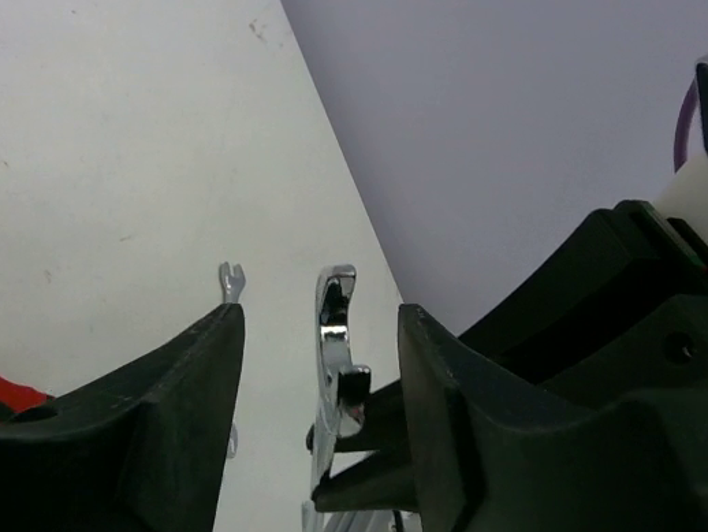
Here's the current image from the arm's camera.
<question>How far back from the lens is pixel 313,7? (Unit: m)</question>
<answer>0.698 meters.</answer>
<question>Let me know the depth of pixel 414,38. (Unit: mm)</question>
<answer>667 millimeters.</answer>
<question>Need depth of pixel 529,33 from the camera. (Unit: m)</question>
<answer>0.623 meters.</answer>
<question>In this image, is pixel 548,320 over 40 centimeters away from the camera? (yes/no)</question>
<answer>No.</answer>
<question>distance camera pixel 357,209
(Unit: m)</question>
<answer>0.679 meters.</answer>
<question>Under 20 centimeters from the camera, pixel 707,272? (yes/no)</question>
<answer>Yes.</answer>
